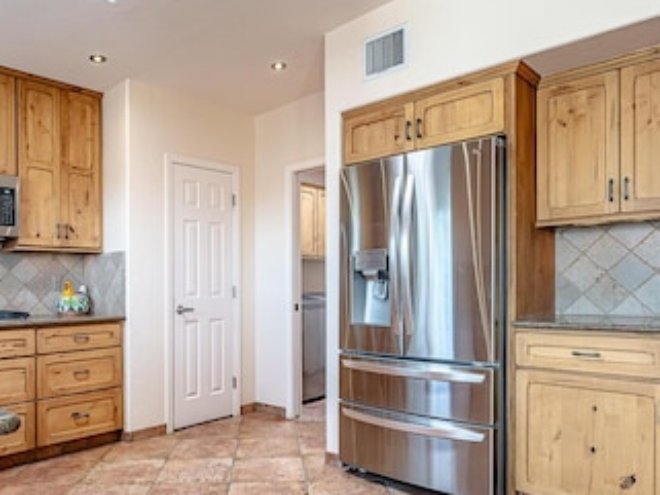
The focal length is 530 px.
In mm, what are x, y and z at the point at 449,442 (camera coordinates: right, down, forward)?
(569, 963, 2578)

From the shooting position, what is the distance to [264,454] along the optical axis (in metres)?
3.26

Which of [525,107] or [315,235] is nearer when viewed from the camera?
[525,107]

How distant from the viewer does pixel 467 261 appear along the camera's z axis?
2.60 m

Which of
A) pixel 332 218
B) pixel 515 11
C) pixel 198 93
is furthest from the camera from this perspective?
pixel 198 93

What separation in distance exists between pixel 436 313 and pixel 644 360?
87cm

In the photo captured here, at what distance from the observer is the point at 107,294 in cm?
377

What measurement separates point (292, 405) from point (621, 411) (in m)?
2.49

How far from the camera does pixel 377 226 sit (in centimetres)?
291

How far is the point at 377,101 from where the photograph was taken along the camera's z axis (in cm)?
307

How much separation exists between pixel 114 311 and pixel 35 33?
1818 mm

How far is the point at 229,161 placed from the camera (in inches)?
173

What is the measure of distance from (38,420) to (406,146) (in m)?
2.74

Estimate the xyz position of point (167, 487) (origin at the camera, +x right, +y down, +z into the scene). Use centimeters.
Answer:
(-88, 130, 267)

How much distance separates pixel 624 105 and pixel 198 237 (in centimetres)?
285

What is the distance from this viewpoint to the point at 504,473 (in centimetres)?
249

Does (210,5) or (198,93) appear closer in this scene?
(210,5)

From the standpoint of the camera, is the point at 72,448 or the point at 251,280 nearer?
the point at 72,448

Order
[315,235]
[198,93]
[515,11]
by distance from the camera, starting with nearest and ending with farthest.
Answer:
1. [515,11]
2. [198,93]
3. [315,235]

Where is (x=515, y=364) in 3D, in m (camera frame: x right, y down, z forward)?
(0.86, 0.56, 2.55)

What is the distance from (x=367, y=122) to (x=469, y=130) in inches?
24.3

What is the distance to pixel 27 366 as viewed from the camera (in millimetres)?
3048

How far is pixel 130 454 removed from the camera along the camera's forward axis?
321cm
